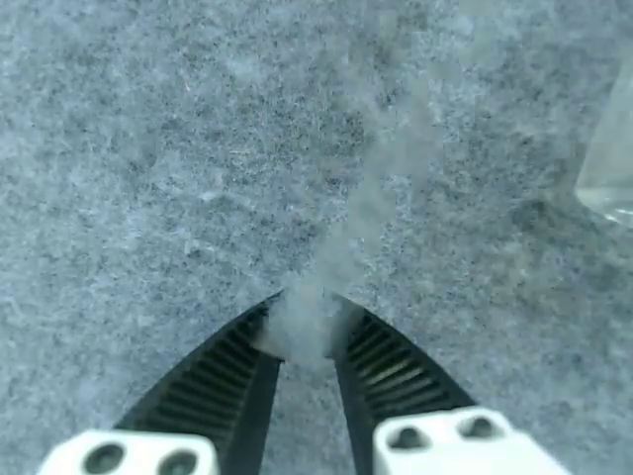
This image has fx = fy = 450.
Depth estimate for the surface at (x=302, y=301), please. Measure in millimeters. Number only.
133

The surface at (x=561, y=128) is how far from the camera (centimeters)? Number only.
13.4

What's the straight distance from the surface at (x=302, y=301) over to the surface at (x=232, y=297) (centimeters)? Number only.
2.2

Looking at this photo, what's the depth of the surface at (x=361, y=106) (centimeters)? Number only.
13.8

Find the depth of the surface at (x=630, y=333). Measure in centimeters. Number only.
12.9

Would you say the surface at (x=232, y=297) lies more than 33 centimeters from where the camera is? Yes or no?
No.

